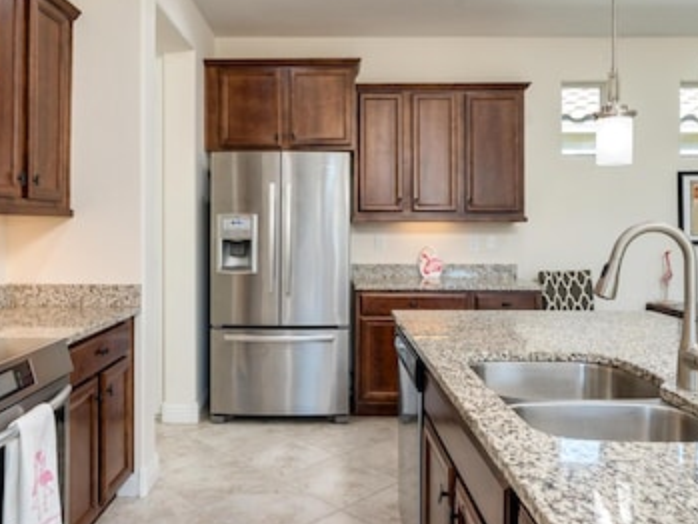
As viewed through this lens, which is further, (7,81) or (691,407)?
(7,81)

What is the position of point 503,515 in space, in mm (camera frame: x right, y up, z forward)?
(281, -463, 1118)

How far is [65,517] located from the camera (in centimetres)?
207

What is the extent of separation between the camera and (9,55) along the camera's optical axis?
7.34ft

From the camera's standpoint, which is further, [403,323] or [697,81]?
[697,81]

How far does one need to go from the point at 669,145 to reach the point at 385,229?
2.39 m

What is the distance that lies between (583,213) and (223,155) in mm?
2894

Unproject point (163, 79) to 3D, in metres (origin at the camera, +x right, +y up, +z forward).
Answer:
(-1.27, 1.25, 3.83)

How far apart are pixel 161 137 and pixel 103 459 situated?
7.17 ft

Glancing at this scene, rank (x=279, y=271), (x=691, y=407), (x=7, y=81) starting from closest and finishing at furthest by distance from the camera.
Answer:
(x=691, y=407)
(x=7, y=81)
(x=279, y=271)

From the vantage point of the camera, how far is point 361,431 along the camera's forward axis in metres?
3.89

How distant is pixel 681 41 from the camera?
4.67m

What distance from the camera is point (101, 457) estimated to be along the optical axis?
2.46m

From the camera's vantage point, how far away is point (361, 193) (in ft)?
14.2

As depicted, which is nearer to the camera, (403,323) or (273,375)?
(403,323)

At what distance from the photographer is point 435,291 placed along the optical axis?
4.06 m

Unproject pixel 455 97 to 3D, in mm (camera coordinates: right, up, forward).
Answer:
(786, 1241, 4297)

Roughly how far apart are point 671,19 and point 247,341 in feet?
12.5

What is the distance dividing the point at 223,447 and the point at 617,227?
3.45m

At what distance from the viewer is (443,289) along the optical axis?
408cm

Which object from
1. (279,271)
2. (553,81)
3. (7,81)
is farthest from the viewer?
(553,81)

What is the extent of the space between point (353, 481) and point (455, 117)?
263 cm

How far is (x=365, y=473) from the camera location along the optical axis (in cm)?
322
